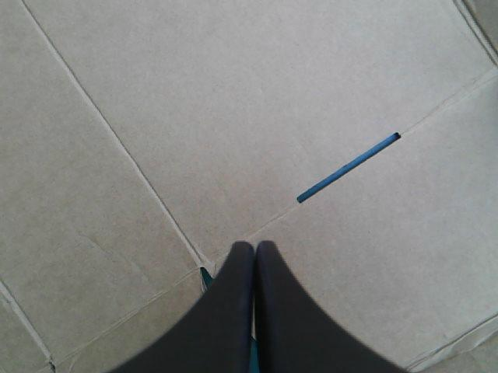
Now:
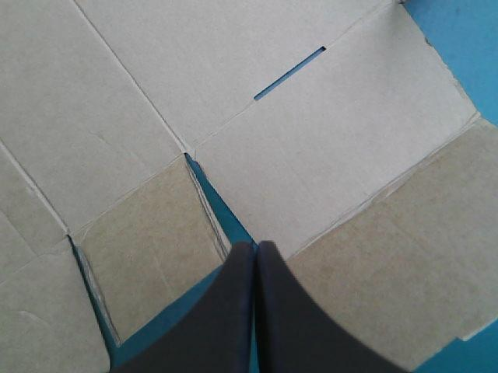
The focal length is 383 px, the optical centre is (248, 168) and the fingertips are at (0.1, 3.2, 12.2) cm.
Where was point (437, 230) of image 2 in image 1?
out of view
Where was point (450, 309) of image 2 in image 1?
out of view
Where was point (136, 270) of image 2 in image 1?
out of view
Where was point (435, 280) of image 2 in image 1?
out of view
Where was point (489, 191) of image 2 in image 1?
out of view
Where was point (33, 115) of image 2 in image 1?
[10, 209]
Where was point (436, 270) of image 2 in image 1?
out of view
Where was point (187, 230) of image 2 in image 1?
out of view
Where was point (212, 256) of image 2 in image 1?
out of view
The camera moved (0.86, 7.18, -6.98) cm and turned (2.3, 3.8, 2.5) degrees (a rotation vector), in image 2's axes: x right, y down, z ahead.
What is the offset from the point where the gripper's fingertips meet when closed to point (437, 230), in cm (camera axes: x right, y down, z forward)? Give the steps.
Same point in image 1: out of view, so can't triangulate
Depth ≈ 25.1 cm
Right of the camera = (x − centre x) × depth / focal length = (437 − 248) × 25.1 / 383 = 12.4 cm
Down from the camera = (y − centre y) × depth / focal length = (230 − 168) × 25.1 / 383 = 4.1 cm
Offset = (right, down, depth) − fingertips = (12.4, 4.1, 25.1) − (0.1, 3.2, 12.2) = (12.3, 0.9, 12.9) cm
Would the fingertips close on that exact spot? no
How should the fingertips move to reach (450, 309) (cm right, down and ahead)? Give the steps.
Same point in image 1: out of view, so can't triangulate
Depth ≈ 24.4 cm
Right of the camera ≈ 12.7 cm
Down from the camera ≈ 8.9 cm
Offset = (right, down, depth) − fingertips = (12.7, 8.9, 24.4) − (0.1, 3.2, 12.2) = (12.6, 5.7, 12.2) cm
Would the fingertips close on that exact spot? no
